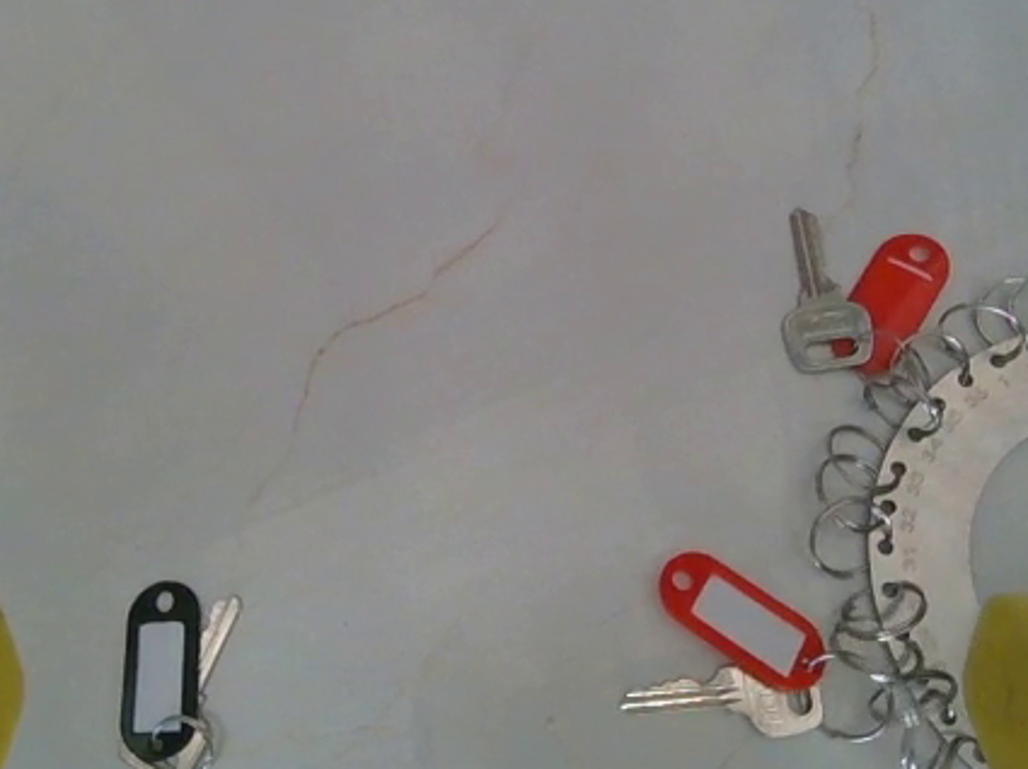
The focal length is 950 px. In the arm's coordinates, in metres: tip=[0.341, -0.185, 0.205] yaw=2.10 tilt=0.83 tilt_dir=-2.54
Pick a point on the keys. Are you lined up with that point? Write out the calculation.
Keys: at (741, 617)
Spot straight below the gripper: (548, 660)
Gap right in the image ~ 0.054 m
Gap up in the image ~ 0.010 m
Image right, in the arm's axes = (cos(yaw), sin(yaw)) = (cos(2.10), sin(2.10)) = (-0.505, 0.863)
Image up, in the arm's axes = (-sin(yaw), cos(yaw)) = (-0.863, -0.505)
Move = gap right * image right + gap up * image up = 0.054 * (-0.505, 0.863) + 0.010 * (-0.863, -0.505) = (-0.036, 0.042) m
Goal = tip + move = (0.341, -0.185) + (-0.036, 0.042) = (0.305, -0.143) m
Distance to move = sqrt((-0.036)**2 + 0.042**2) = 0.055 m
Lined up (within 0.02 m)? 0.055 >= 0.02, so no
